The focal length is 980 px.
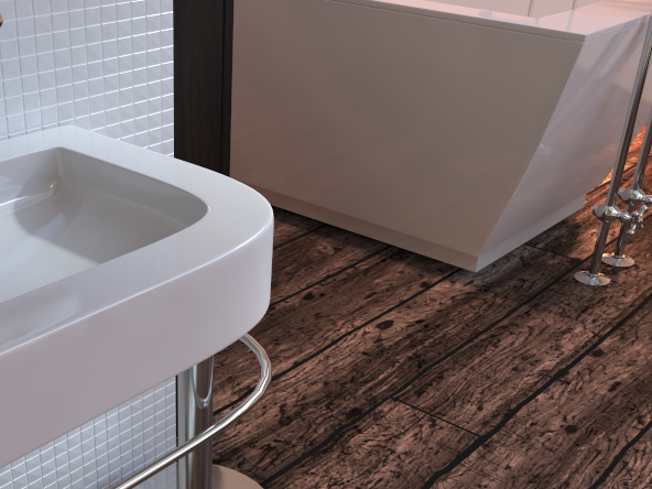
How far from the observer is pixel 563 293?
244 centimetres

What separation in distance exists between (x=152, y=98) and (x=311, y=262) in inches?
57.8

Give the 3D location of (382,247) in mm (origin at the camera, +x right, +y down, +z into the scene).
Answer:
(150, 8, 2633)

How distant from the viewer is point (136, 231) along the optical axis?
0.85 meters

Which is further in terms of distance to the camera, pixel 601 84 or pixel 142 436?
pixel 601 84

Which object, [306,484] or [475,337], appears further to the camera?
[475,337]

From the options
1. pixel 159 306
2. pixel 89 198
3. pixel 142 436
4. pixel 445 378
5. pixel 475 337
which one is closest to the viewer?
pixel 159 306

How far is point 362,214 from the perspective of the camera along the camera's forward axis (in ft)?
8.35

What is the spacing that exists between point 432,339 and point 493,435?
364 mm

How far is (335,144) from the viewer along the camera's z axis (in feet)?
8.20

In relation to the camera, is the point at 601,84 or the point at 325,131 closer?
the point at 601,84

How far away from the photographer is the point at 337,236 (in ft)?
8.80

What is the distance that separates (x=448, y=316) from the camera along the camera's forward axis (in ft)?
7.51

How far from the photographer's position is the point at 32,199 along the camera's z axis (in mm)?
898

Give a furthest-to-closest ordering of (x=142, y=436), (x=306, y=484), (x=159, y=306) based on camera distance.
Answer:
(x=306, y=484), (x=142, y=436), (x=159, y=306)

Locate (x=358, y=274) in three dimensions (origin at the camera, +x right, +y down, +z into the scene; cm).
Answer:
(8, 8, 247)

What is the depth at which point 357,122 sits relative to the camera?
95.5 inches

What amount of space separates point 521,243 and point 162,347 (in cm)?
205

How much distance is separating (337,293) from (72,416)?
1.74 metres

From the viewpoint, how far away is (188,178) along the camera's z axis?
844 millimetres

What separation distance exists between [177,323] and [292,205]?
2075mm

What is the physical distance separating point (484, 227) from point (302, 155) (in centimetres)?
54

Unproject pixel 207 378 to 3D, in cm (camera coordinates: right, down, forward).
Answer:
(-9, 11, 77)
